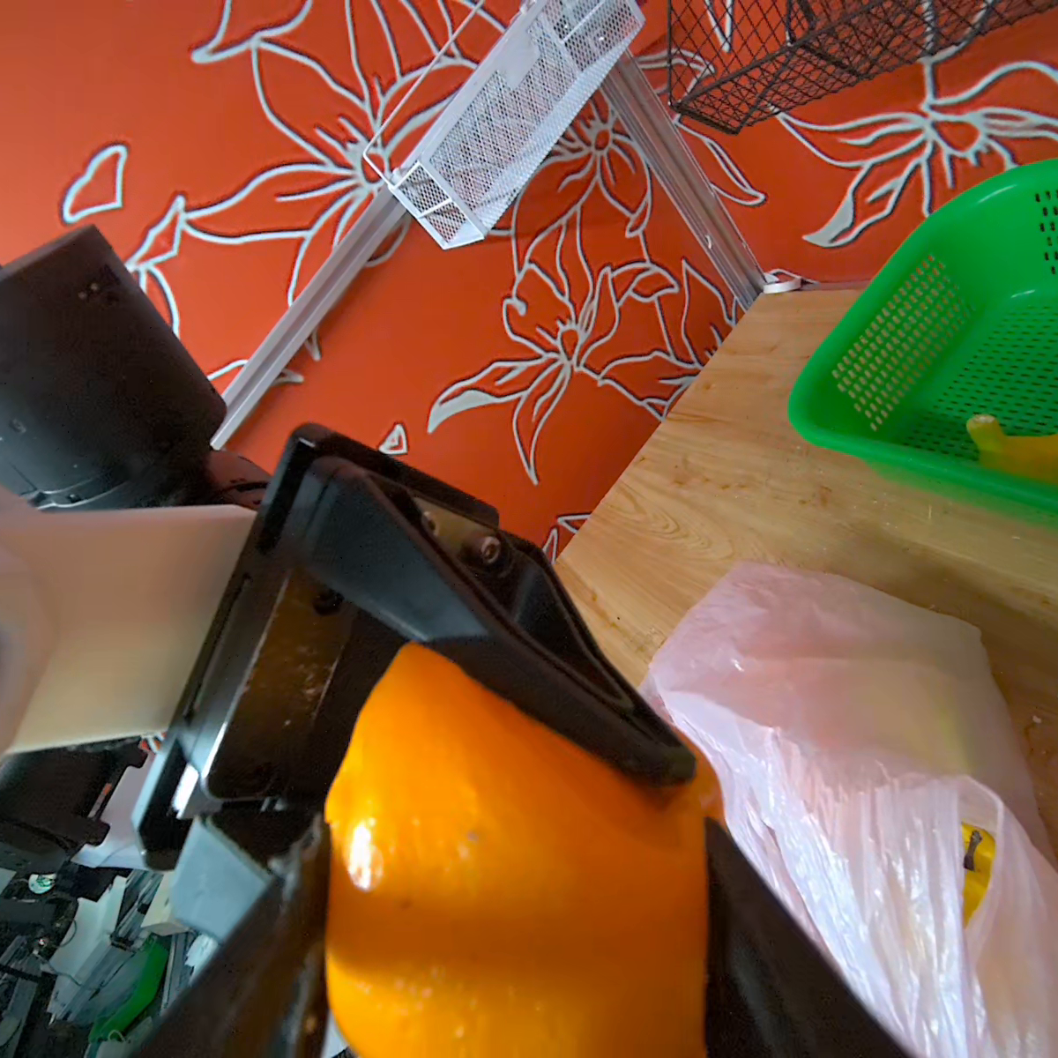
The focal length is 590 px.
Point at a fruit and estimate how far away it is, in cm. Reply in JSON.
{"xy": [514, 935], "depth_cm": 7.1}
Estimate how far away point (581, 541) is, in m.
0.785
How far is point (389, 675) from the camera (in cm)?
9.5
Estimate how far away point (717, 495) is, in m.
0.654
